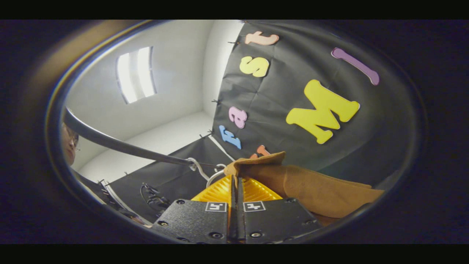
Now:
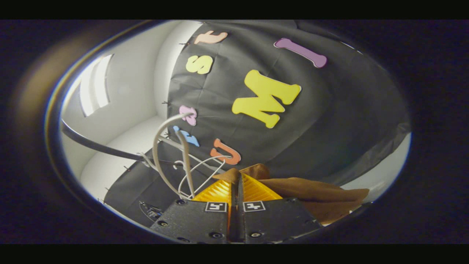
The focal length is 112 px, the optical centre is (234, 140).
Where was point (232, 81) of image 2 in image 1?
[290, 89]
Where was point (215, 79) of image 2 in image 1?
[272, 84]
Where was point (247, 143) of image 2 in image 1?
[293, 155]
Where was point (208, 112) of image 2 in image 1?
[259, 117]
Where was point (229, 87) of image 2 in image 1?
[287, 95]
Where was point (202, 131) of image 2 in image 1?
[248, 135]
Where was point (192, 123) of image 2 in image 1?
[240, 125]
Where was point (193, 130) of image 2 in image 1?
[239, 132]
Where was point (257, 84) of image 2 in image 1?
[317, 95]
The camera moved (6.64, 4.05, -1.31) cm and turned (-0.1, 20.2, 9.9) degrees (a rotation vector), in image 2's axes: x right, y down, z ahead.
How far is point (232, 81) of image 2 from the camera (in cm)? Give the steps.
Same point in image 1: (290, 89)
Lens distortion: too large to triangulate
Depth by eye ~ 49.3 cm
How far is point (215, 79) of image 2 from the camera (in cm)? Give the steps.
Same point in image 1: (272, 84)
Lens distortion: too large to triangulate
Depth by eye ~ 51.9 cm
